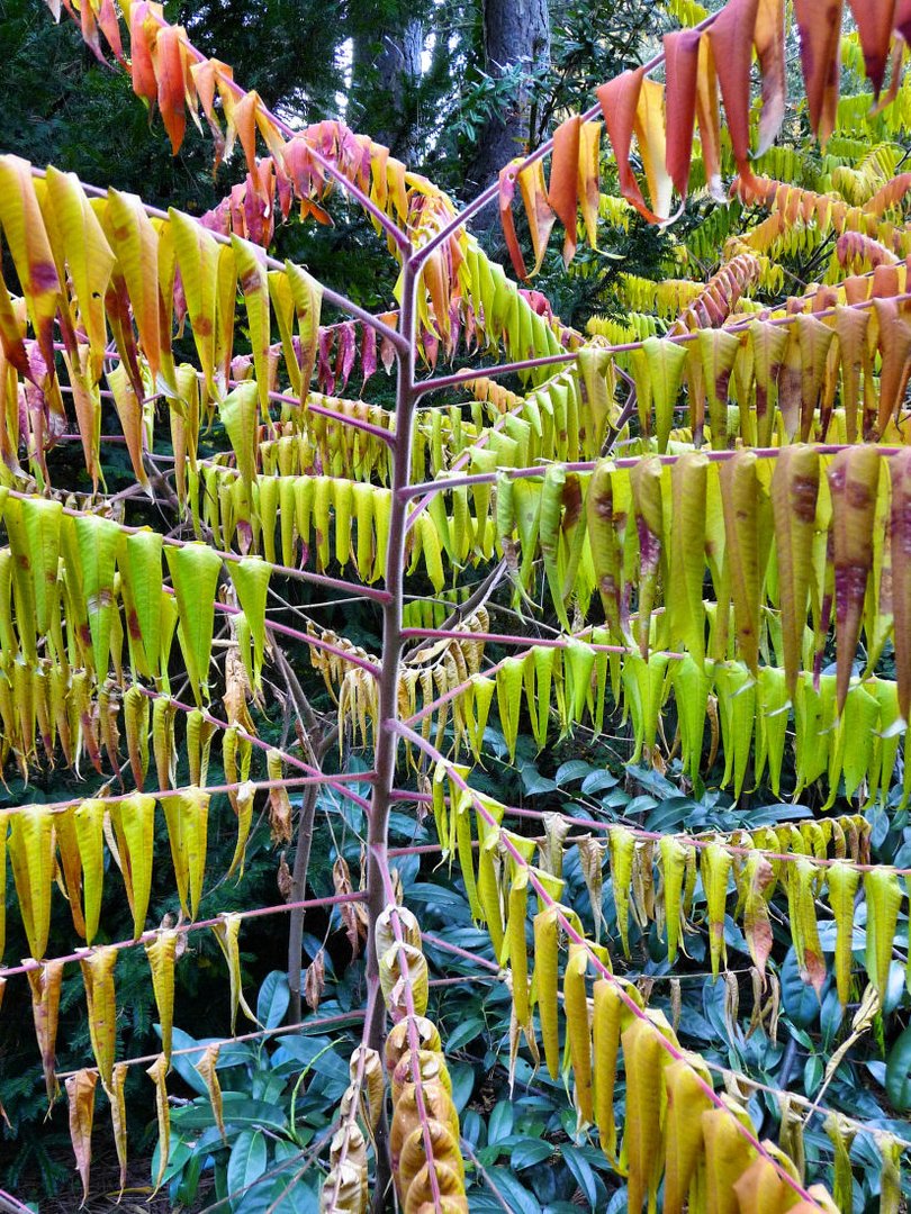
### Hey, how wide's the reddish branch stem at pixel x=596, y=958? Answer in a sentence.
A gripper closing on the reddish branch stem at pixel x=596, y=958 needs an opening of about 0.5 cm.

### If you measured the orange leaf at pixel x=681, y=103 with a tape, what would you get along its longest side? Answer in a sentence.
The estimate for the length of the orange leaf at pixel x=681, y=103 is 7.9 cm.

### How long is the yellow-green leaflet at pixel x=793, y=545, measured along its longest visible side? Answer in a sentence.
The object referred to as the yellow-green leaflet at pixel x=793, y=545 is roughly 11.0 cm long.

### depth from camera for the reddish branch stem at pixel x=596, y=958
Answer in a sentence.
The depth of the reddish branch stem at pixel x=596, y=958 is 47.3 cm.

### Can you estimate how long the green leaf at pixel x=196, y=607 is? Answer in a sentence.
The maximum extent of the green leaf at pixel x=196, y=607 is roughly 8.5 cm.

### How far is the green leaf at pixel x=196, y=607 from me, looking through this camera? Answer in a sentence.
The picture puts the green leaf at pixel x=196, y=607 at a depth of 52.4 cm.

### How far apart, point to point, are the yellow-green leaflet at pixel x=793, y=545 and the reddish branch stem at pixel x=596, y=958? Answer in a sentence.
The actual distance between the yellow-green leaflet at pixel x=793, y=545 and the reddish branch stem at pixel x=596, y=958 is close to 21.3 cm.

